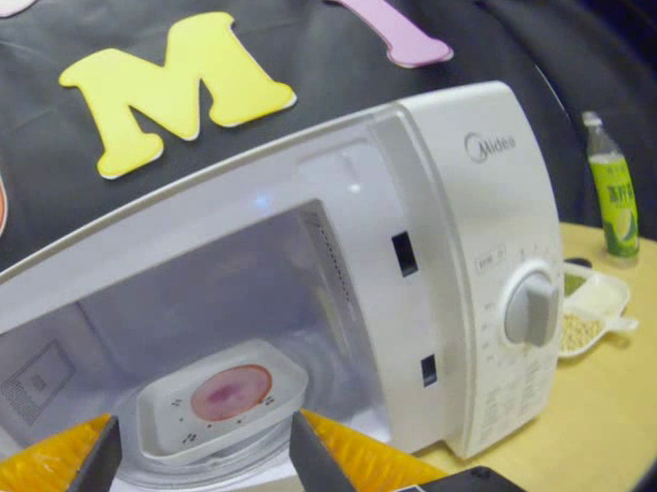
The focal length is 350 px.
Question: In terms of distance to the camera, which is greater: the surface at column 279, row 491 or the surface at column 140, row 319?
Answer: Probably the surface at column 140, row 319.

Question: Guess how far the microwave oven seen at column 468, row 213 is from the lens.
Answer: I'd estimate 14.5 cm.

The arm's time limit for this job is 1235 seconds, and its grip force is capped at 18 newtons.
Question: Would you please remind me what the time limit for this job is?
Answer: The time limit for this job is 1235 seconds.

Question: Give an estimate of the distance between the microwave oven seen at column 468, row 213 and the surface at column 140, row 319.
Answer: Roughly 45.7 cm in a straight line.

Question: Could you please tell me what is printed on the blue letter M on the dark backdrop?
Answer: The letter M on the dark backdrop is actually yellow, and nothing appears to be printed on it.

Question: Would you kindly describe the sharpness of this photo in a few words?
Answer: Somewhat soft and slightly blurry

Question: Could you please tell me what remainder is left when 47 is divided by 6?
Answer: A remainder of 5

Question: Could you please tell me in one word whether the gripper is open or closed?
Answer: Open

